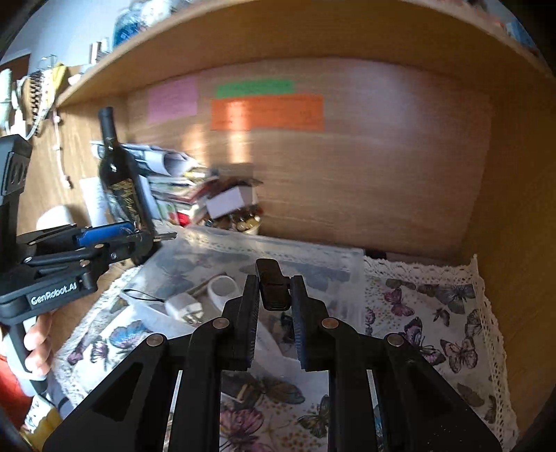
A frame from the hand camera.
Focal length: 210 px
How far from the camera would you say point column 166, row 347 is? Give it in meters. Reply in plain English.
Seen from the camera, point column 166, row 347 lies at a depth of 0.061 meters.

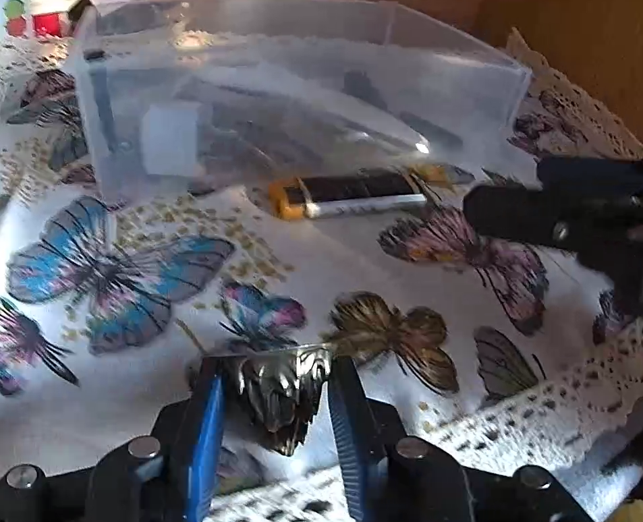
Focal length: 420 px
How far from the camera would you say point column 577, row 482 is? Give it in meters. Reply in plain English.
Seen from the camera, point column 577, row 482 lies at a depth of 0.112 meters.

